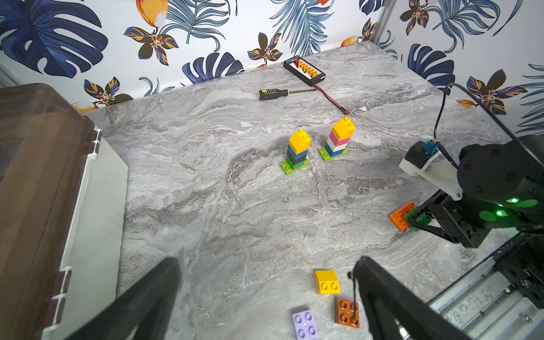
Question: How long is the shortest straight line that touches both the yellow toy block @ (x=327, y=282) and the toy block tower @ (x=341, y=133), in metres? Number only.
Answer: 0.230

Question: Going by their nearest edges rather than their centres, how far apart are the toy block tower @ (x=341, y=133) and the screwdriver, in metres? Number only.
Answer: 0.203

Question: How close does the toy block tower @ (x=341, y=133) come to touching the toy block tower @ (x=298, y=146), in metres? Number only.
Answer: 0.040

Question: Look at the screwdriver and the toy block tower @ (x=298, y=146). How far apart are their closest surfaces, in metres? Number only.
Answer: 0.218

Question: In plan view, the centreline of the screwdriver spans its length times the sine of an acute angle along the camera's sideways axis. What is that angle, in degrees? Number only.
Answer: 83

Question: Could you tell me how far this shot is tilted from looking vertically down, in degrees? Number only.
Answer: 32

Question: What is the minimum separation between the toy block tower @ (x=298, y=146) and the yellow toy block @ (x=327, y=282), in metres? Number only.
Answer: 0.191

